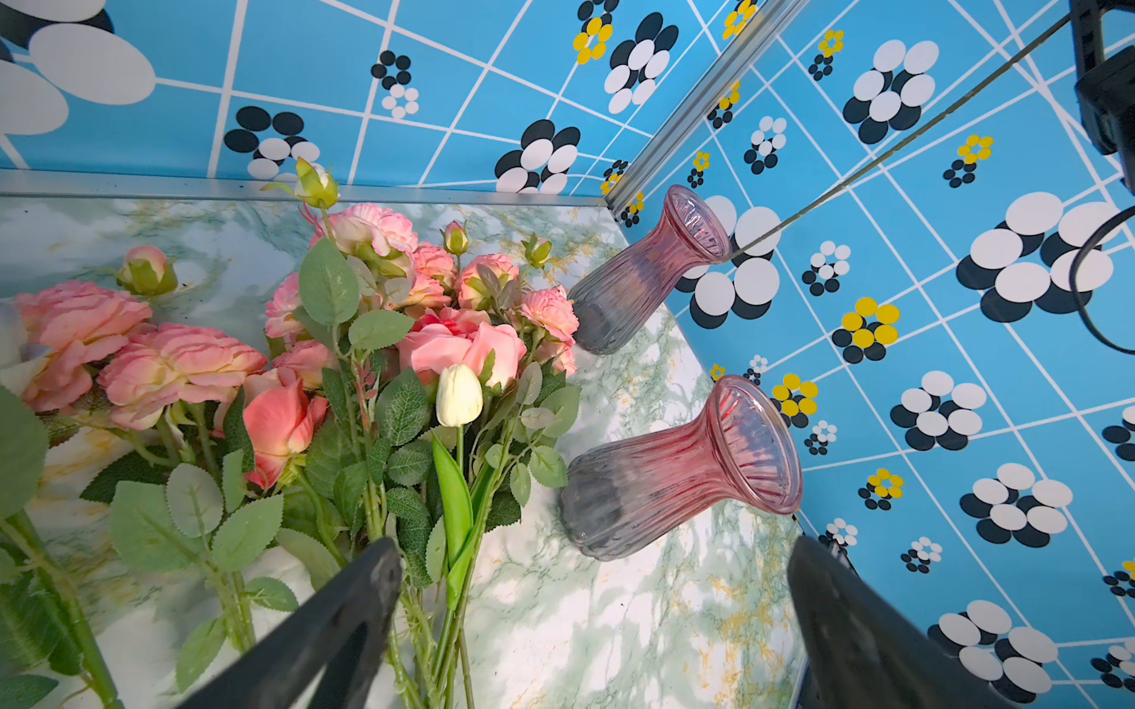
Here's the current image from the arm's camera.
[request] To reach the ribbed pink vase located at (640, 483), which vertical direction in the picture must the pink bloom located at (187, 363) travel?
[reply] down
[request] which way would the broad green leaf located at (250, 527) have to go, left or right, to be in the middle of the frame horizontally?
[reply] right
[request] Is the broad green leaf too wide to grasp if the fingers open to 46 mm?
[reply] no
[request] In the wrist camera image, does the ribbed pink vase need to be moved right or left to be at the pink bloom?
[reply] left
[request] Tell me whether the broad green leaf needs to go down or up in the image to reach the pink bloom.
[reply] up
